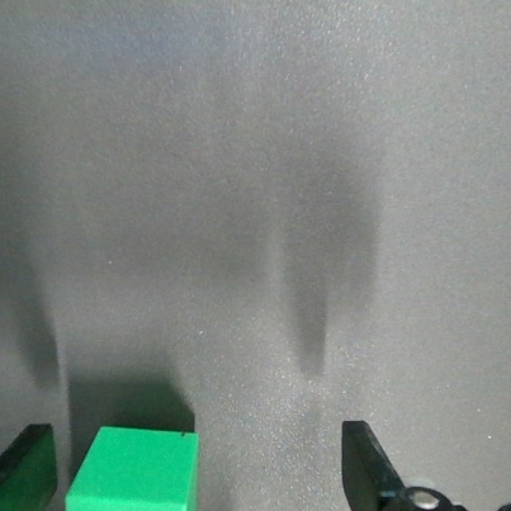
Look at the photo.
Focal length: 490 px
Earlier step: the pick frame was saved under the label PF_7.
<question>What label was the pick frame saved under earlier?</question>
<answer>PF_7</answer>
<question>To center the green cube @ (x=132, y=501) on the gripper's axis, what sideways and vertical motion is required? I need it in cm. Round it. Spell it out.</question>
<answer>two centimetres to the left and zero centimetres down</answer>
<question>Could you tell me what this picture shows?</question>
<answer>A bright green block sits on a plain grey surface near the bottom of the view, with black gripper fingers on either side.</answer>
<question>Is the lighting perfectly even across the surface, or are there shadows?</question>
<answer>There are shadows</answer>
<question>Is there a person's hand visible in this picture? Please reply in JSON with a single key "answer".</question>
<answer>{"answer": "no"}</answer>
